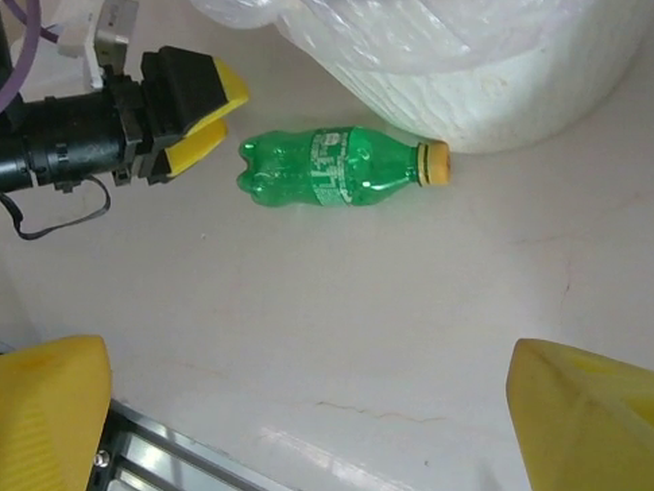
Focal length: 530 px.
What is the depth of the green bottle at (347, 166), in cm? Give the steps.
Physical span ≈ 15.4 cm
Opposite edges: (247, 166), (449, 166)
Span in the image = 449 - 247 = 202 px
Distance from the camera = focal length × physical span / span in the image = 530 × 15.4 / 202 = 40.4 cm
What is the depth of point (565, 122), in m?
0.36
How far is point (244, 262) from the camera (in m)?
0.46
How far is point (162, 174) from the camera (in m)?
0.41
